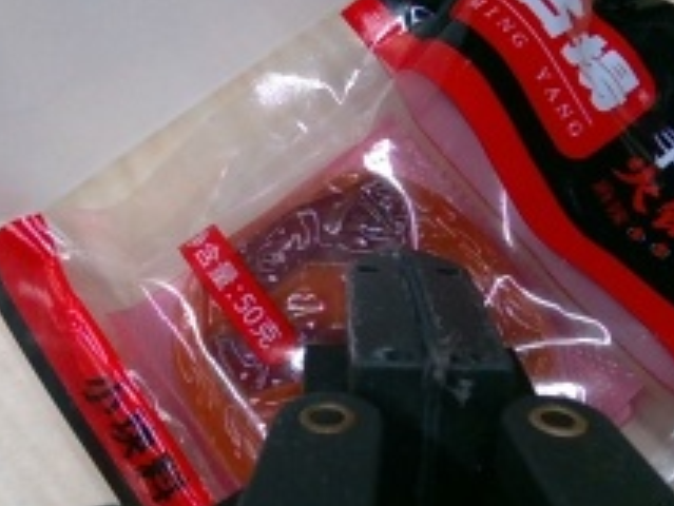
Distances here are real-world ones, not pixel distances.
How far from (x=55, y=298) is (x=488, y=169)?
0.087 metres

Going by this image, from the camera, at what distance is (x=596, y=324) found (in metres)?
0.118

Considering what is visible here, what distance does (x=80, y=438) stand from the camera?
12.7 centimetres

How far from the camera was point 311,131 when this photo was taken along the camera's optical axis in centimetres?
14.8

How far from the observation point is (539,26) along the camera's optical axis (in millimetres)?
148

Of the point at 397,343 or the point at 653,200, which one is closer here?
the point at 397,343

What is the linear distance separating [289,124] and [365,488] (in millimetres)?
101

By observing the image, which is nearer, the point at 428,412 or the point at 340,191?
the point at 428,412

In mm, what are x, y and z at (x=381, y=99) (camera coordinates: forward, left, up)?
(149, -10, 33)

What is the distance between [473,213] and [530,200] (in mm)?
11

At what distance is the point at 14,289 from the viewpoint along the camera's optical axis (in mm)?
133

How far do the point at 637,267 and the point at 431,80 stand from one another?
0.187 feet

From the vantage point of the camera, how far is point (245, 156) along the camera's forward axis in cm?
14.6

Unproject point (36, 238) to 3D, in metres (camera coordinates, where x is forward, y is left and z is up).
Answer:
(0.137, 0.060, 0.003)

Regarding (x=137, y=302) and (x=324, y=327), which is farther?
(x=137, y=302)

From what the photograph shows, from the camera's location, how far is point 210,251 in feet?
0.448

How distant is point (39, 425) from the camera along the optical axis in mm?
129

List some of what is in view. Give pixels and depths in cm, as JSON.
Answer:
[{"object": "red sauce packet", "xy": [485, 222], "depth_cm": 12.7}]
